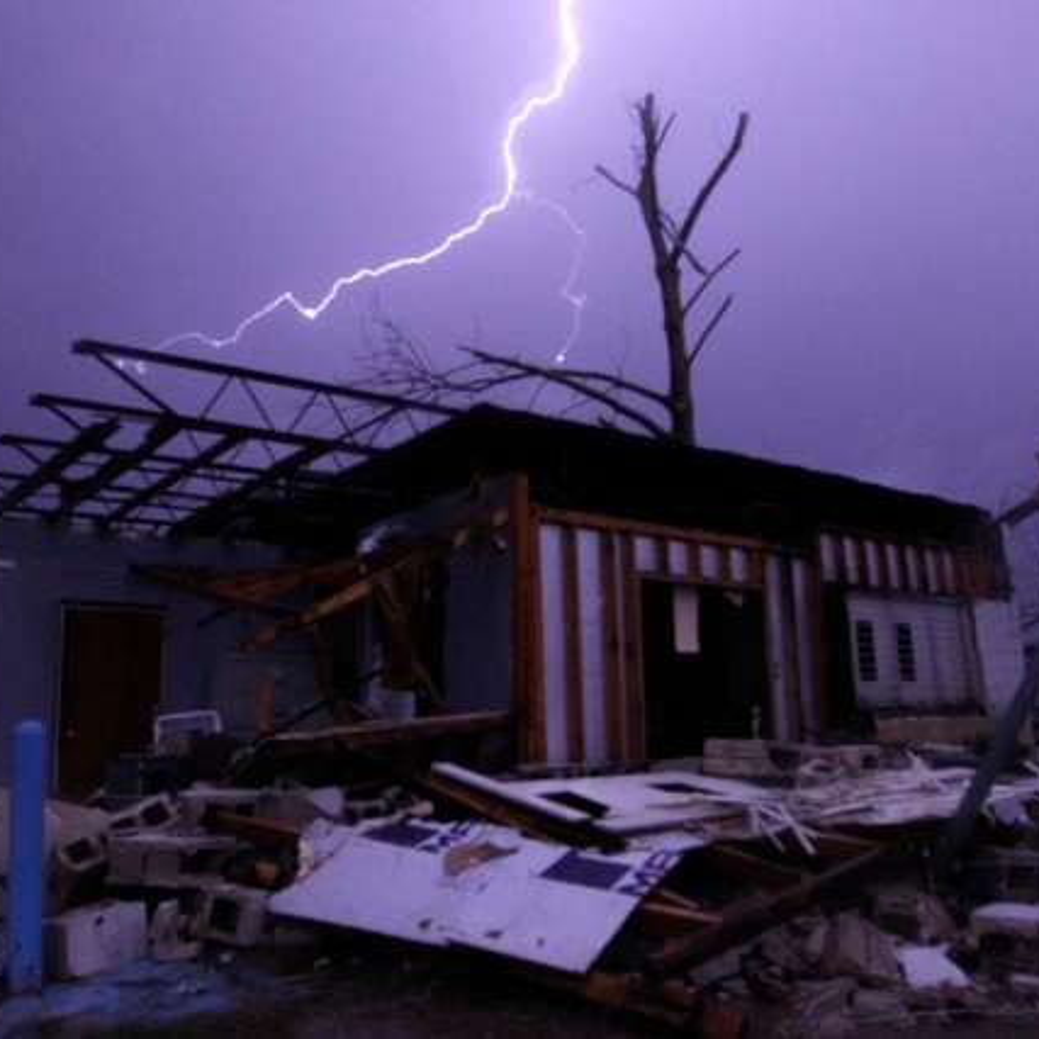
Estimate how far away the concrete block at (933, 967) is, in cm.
535.9
